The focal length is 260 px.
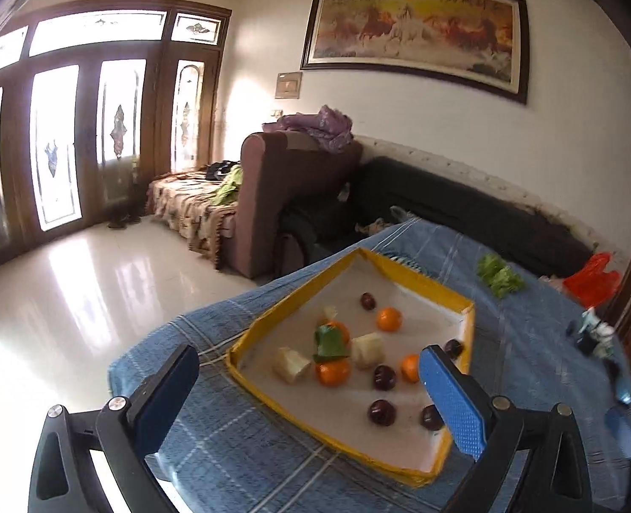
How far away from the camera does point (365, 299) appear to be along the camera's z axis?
37.4cm

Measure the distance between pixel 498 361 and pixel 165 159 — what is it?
330.7 centimetres

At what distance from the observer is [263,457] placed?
0.163 meters

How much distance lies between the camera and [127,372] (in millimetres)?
206

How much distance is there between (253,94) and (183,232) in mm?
1738

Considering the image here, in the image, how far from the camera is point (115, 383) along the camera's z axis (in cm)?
20.5

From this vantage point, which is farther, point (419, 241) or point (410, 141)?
point (410, 141)

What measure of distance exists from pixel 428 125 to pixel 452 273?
154.1 centimetres

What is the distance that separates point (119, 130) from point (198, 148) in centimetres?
111.2

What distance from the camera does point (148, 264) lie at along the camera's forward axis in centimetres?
166.8

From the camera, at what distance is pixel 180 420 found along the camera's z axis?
171 mm

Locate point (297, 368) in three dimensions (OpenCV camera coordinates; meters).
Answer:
(-0.017, 0.108, 0.235)

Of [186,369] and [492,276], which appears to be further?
[492,276]

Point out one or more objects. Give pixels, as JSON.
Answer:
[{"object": "glossy pale tiled floor", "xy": [77, 290]}]

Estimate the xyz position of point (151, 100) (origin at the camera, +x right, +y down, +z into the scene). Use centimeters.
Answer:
(-177.7, -174.9, 206.0)

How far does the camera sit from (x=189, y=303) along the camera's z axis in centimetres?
141.7

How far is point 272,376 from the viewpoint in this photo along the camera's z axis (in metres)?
0.248

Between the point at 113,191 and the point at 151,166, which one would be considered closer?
the point at 113,191
